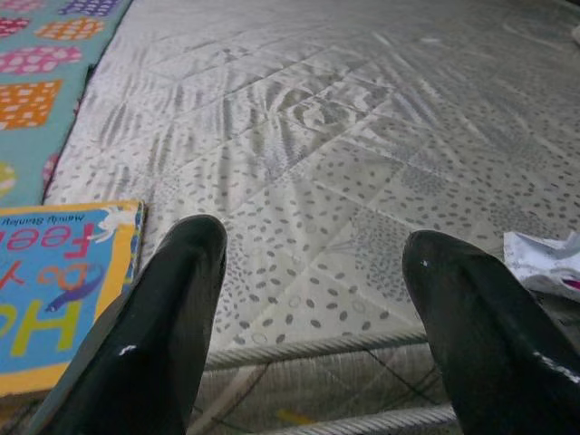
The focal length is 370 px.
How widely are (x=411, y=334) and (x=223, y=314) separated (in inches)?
5.63

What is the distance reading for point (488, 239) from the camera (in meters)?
0.351

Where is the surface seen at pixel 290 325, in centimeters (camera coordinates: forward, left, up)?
(27.8, 0.1, -8.1)

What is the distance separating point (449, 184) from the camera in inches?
16.27

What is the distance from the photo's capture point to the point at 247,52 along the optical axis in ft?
2.282

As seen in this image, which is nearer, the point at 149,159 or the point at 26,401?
the point at 26,401

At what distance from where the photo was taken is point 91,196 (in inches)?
15.00

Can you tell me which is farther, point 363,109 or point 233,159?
point 363,109

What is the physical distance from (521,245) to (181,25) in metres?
0.787

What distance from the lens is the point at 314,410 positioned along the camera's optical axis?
0.888ft

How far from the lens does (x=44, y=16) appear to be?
0.781m

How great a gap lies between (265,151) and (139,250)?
19.4cm

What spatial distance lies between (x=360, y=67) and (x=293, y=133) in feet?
0.893

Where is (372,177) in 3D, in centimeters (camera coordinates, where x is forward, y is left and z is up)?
(41.7, -9.1, 4.6)

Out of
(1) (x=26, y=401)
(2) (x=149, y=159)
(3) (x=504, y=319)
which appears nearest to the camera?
(3) (x=504, y=319)

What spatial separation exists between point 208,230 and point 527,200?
41.2cm

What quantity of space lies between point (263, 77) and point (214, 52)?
14.6 centimetres

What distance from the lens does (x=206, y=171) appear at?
414 millimetres

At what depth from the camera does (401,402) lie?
0.281 m

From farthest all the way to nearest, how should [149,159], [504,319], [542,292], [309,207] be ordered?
[149,159]
[309,207]
[542,292]
[504,319]

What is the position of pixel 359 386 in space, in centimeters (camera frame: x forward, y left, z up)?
(26.9, -4.9, -12.3)

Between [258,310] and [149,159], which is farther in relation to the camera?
[149,159]

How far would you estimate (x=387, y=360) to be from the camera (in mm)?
269
